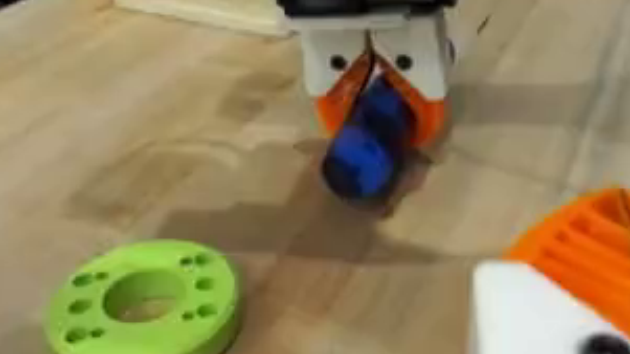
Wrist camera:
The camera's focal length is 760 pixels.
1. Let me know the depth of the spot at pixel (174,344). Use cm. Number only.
36.0
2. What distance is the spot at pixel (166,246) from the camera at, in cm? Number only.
41.7
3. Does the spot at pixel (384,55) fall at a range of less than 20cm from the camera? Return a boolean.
false
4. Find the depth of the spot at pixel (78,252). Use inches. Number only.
17.7
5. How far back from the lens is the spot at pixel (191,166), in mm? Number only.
515
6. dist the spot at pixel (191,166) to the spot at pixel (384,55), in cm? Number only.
14.9
